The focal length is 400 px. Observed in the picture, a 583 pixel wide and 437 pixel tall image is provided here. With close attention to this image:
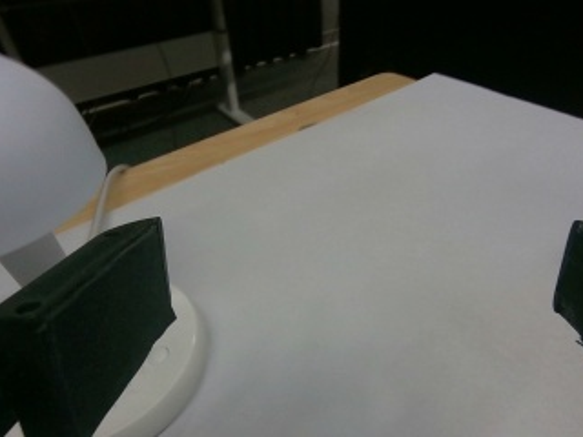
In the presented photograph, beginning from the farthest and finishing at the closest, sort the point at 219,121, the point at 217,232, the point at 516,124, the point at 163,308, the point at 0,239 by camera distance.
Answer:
the point at 219,121 → the point at 516,124 → the point at 217,232 → the point at 0,239 → the point at 163,308

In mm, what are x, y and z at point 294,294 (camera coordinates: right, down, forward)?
(3, 57, 301)

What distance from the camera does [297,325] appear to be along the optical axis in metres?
0.28

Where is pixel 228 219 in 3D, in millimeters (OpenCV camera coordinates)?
(-57, 1, 374)

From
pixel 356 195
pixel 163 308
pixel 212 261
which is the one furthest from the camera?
pixel 356 195

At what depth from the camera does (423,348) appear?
258 mm

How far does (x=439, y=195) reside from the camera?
0.38 meters

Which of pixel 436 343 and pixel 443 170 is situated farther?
pixel 443 170

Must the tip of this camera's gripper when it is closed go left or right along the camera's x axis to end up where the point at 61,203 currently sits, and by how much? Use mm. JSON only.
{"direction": "left", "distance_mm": 107}

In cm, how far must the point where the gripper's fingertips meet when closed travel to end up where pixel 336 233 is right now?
23.9

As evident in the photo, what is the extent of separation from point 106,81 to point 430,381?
1673mm

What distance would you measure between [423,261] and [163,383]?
210 millimetres

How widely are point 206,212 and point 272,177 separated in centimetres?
8.0

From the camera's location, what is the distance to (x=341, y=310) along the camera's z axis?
287 mm

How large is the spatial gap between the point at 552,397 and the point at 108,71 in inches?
67.67

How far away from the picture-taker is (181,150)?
1.648ft

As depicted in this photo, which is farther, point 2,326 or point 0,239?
point 0,239

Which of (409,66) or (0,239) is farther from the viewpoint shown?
(409,66)

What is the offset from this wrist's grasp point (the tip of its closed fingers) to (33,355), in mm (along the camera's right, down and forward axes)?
(-56, 12, -53)

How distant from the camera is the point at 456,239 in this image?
0.34 m

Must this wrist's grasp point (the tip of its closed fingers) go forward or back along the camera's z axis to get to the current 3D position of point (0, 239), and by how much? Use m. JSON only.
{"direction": "forward", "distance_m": 0.035}

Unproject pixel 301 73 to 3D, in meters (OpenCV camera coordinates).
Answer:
(0.060, -0.814, 2.223)

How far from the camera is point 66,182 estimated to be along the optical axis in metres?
0.16

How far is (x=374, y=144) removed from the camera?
18.24 inches

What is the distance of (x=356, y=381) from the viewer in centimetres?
24.5

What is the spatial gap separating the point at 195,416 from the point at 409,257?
195mm

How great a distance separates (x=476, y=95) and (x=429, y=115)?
106mm
